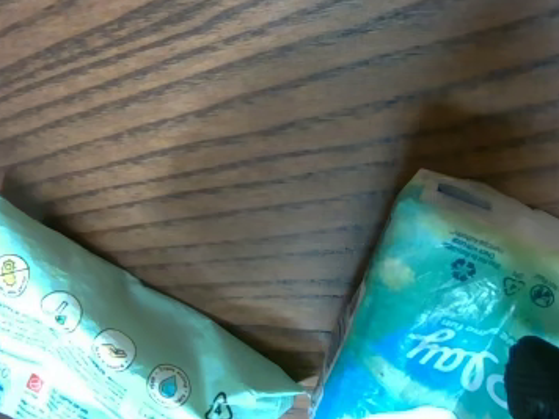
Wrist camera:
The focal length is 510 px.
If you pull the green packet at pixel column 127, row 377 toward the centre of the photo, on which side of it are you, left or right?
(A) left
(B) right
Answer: B
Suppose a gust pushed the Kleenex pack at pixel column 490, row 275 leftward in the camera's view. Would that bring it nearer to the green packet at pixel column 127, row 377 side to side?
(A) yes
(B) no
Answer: A
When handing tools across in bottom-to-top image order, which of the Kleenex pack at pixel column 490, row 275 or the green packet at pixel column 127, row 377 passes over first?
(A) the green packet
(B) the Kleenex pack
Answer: A
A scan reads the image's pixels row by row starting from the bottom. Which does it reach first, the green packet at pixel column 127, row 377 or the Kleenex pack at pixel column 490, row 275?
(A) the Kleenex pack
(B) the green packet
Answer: B
